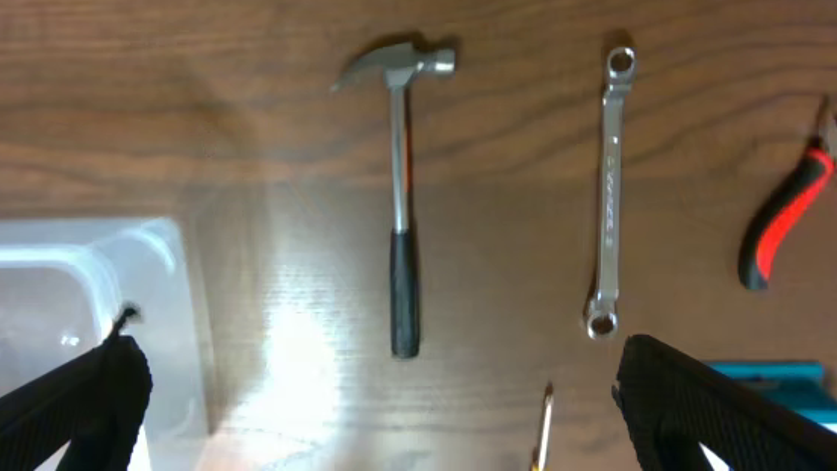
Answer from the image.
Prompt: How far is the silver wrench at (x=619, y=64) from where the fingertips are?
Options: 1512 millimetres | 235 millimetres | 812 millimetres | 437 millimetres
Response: 235 millimetres

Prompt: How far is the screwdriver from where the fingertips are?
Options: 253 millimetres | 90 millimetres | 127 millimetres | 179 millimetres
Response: 253 millimetres

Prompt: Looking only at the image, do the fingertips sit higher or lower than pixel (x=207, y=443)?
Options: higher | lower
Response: higher

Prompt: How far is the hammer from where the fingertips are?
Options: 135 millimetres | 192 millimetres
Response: 192 millimetres

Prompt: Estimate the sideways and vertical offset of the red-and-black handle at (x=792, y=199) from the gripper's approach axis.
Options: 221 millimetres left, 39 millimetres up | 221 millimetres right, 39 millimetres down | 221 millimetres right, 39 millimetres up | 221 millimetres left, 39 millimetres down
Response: 221 millimetres right, 39 millimetres down

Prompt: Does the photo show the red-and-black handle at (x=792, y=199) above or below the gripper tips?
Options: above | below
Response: above

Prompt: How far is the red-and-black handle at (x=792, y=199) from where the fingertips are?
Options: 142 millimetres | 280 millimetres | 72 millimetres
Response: 280 millimetres

